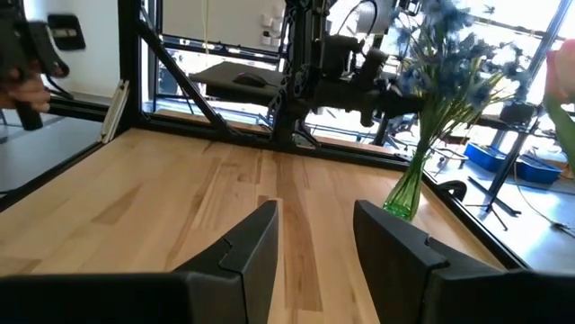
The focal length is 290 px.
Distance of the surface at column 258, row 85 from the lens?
108.9cm
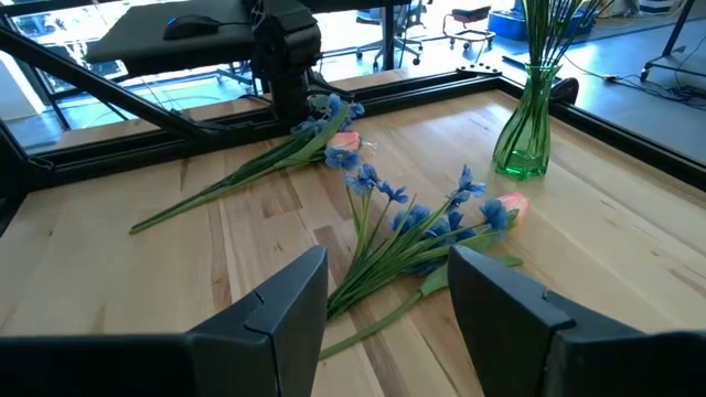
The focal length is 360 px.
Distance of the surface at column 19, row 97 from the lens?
264.1cm
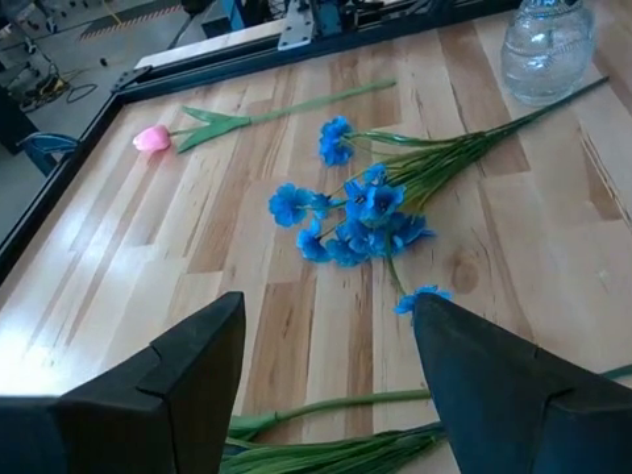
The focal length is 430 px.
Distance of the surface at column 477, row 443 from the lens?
7.9cm
